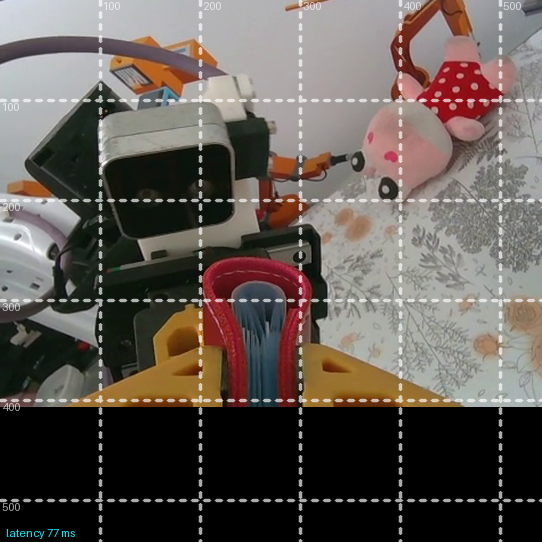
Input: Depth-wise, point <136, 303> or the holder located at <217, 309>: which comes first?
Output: The holder located at <217, 309>
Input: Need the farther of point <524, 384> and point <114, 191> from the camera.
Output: Point <524, 384>
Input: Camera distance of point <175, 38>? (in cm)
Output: 61.6 centimetres
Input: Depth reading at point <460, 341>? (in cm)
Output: 39.3 centimetres
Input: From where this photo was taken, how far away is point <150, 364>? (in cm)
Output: 14.7 centimetres
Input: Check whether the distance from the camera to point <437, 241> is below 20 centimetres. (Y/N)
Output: N
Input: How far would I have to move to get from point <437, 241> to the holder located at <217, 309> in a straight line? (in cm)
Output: 43.0 centimetres
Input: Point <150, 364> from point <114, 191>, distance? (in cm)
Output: 5.8 centimetres
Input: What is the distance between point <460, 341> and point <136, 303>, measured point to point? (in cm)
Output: 31.7 centimetres
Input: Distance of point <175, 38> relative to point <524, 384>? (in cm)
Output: 55.9 centimetres
